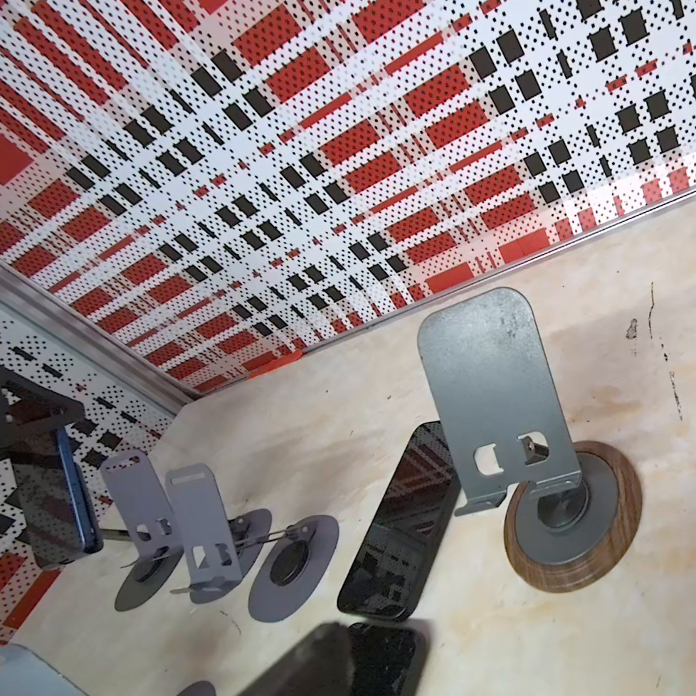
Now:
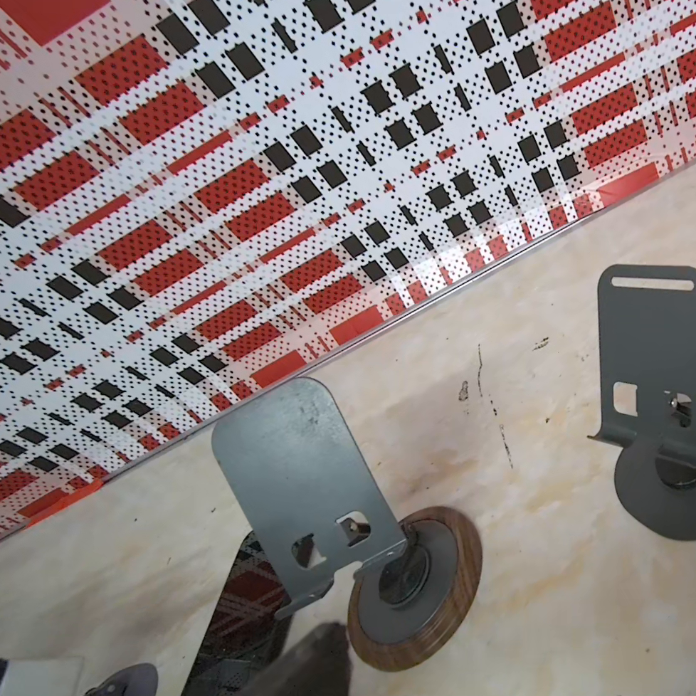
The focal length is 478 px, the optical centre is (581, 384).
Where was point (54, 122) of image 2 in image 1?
[301, 17]
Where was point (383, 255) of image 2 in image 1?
[561, 176]
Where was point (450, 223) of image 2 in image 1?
[633, 148]
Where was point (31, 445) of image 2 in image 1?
[256, 312]
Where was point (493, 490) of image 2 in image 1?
[658, 439]
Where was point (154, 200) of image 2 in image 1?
[369, 100]
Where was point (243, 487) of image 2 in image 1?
[439, 386]
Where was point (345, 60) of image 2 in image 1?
out of view
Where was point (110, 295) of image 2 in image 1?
[325, 188]
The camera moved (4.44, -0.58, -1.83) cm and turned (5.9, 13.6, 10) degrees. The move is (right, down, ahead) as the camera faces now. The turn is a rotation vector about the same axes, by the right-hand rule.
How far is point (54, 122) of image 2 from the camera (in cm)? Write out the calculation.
Match in image 1: (301, 17)
Lens distortion: small, but non-square pixels can throw off triangulation
Depth ~ 39.8 cm
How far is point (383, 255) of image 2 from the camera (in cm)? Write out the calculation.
Match in image 1: (561, 176)
Lens distortion: small, but non-square pixels can throw off triangulation
Depth ~ 54.6 cm
